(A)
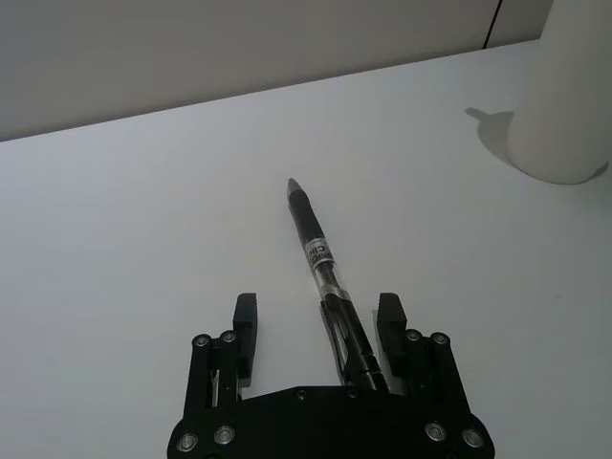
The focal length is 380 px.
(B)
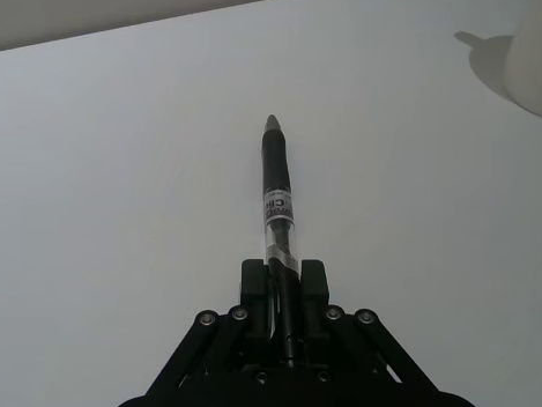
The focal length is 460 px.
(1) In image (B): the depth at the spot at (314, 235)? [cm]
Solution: From where the picture was taken, the spot at (314, 235) is about 20 cm away.
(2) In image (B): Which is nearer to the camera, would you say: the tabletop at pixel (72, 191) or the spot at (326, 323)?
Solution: Of the spot at (326, 323) and the tabletop at pixel (72, 191), the one nearer the lens is the spot at (326, 323).
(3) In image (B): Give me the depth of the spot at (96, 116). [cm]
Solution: The distance between the lens and the spot at (96, 116) is 24 cm.
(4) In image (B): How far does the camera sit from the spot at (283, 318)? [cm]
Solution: Relative to the camera, the spot at (283, 318) sits at a depth of 16 cm.
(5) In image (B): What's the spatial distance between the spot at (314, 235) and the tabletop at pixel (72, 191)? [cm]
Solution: From the spot at (314, 235) to the tabletop at pixel (72, 191) it is 11 cm.
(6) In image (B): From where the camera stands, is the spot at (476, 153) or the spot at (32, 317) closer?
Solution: Checking the spot at (476, 153) against the spot at (32, 317), the one with less depth is the spot at (32, 317).
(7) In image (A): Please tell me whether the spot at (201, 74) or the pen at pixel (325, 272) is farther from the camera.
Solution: When the spot at (201, 74) and the pen at pixel (325, 272) are compared by camera distance, the farther is the spot at (201, 74).
